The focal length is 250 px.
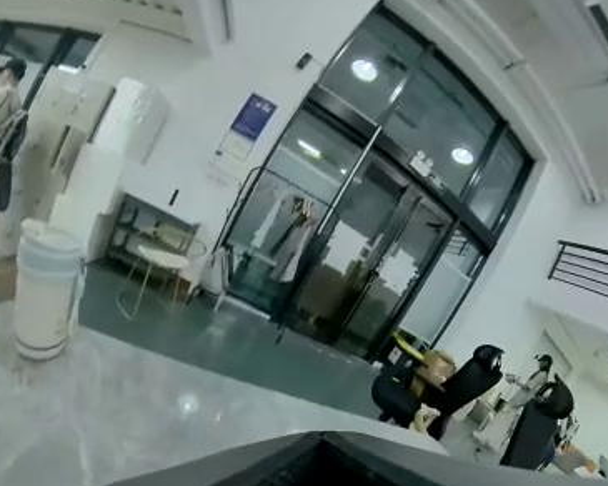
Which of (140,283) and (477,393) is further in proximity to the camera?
(140,283)

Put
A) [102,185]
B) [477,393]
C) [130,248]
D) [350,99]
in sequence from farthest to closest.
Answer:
[350,99] > [130,248] > [102,185] > [477,393]

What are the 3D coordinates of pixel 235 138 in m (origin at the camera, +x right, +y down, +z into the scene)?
(-0.646, -1.012, 2.421)

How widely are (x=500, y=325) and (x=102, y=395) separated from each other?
4.536m

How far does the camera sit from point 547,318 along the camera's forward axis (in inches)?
130.03

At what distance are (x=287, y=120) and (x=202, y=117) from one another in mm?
811

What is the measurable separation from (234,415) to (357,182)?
284.6 centimetres

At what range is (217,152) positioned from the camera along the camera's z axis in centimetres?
240.1

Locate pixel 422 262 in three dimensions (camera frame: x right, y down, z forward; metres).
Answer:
(1.567, 0.205, 3.163)

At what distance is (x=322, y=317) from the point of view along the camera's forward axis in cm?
298.0

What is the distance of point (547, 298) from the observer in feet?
9.604

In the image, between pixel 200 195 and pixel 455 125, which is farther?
pixel 455 125

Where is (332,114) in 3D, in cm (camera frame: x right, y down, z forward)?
(29.3, -143.8, 276.7)

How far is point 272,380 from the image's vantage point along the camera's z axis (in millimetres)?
1739

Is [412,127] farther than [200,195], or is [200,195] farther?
[412,127]

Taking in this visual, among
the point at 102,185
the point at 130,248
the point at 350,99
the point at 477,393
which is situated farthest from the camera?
the point at 350,99

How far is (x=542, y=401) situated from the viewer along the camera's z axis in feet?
1.977

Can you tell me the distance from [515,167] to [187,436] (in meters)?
4.948

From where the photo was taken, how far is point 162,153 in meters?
2.303

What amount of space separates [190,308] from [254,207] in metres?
1.233

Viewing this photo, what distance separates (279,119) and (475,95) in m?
2.897

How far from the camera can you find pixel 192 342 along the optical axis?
170.0 centimetres

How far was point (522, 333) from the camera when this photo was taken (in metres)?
3.269
